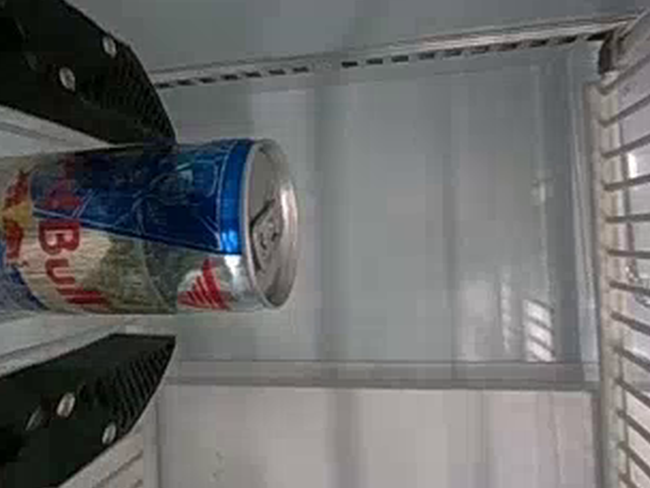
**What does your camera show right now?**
A blue and silver Red Bull can lies sideways in the view between two black gripper fingers, with a pale, smooth-walled interior and a white wire rack around it.

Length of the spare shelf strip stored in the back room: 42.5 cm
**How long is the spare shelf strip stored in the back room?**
42.5 cm

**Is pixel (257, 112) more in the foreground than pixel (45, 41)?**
No

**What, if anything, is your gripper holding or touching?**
A Red Bull can is between its fingers.

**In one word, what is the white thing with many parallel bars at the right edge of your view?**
Rack

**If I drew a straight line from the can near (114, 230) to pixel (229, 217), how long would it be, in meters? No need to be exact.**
roughly 0.03 metres

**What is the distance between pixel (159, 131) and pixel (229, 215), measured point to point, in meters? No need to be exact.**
approx 0.07 metres

